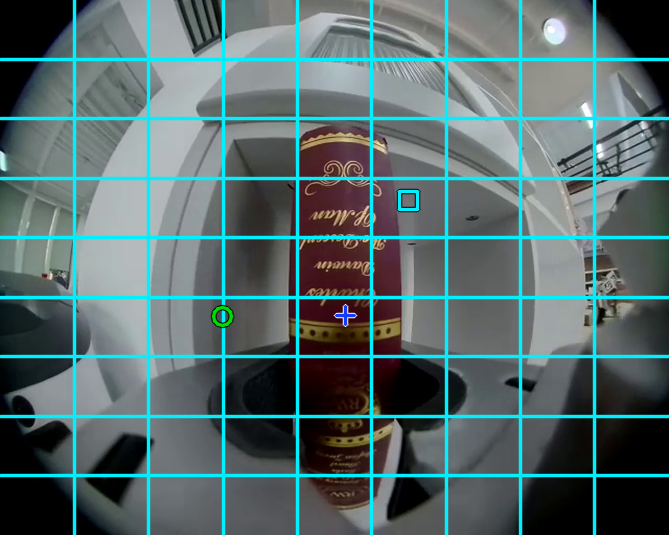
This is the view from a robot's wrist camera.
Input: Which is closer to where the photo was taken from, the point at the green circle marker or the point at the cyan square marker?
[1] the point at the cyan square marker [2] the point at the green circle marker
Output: 2
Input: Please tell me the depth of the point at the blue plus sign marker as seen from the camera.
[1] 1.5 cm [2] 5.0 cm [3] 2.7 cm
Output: 2
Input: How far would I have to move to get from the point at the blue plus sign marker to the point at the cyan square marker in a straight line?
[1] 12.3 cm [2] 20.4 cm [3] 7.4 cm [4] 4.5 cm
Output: 1
